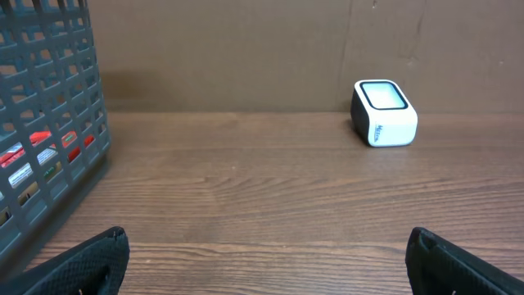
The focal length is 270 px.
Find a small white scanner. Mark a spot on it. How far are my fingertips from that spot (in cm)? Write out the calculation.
Where the fingertips would meet: at (260, 242), depth ~ 9.5 cm
Small white scanner: at (385, 118), depth ~ 45.8 cm
Forward = object depth - fingertip depth = 45.8 - 9.5 = 36.3 cm
Right of the fingertips ~ 21.2 cm
Down from the fingertips ~ -8.6 cm
Distance = sqrt(forward**2 + right**2 + down**2) = sqrt(36.3**2 + 21.2**2 + (-8.6)**2) = 42.9 cm
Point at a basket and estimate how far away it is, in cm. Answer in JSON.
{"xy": [55, 138], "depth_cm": 29.7}
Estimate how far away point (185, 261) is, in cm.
27.9
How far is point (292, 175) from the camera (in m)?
0.409
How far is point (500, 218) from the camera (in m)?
0.331
